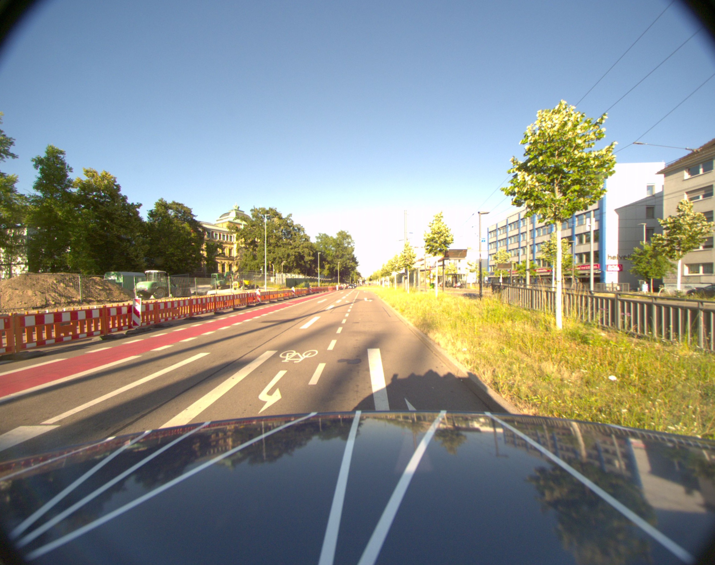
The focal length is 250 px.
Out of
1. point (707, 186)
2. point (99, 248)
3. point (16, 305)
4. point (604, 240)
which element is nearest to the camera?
point (16, 305)

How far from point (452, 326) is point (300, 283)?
1909 inches

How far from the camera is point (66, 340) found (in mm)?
8446

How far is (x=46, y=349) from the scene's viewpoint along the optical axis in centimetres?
679

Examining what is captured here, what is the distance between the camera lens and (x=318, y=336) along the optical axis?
7.98 metres

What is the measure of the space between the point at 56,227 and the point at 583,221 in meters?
75.4

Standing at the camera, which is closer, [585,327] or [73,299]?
[585,327]

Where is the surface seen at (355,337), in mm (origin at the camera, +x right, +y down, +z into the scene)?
(-102, 1606, 7683)

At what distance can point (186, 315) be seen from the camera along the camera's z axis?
1247 cm

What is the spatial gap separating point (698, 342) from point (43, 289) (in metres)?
27.1

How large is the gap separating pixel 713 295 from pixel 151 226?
200ft

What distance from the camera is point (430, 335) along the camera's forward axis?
22.1ft

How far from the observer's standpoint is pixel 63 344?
7.18 meters

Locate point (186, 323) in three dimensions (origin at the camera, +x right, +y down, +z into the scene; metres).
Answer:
(-8.35, 1.85, 12.19)

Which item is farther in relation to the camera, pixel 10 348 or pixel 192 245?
pixel 192 245

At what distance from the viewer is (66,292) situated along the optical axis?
52.2 feet

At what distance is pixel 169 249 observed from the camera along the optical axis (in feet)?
134

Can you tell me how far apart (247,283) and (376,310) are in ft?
109

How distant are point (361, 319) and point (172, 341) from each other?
6.84 metres

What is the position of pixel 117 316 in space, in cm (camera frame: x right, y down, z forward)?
(-852, 108, 886)

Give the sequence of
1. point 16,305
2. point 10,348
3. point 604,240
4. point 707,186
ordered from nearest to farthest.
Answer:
point 10,348 → point 16,305 → point 707,186 → point 604,240

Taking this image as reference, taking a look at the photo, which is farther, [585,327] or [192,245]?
[192,245]

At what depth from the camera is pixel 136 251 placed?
134 feet
